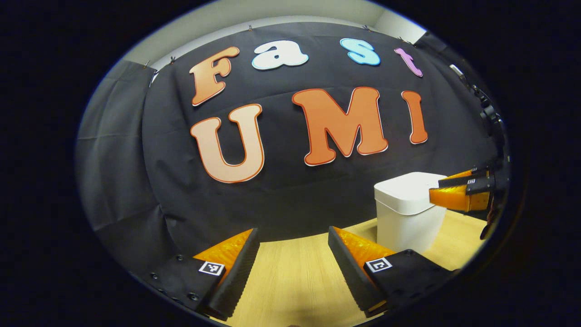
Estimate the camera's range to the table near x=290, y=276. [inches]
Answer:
13.3
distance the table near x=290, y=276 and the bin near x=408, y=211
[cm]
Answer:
40.4
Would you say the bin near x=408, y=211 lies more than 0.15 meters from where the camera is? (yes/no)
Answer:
Yes
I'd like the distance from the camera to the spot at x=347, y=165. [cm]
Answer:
52.9
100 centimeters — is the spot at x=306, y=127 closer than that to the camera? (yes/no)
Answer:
Yes
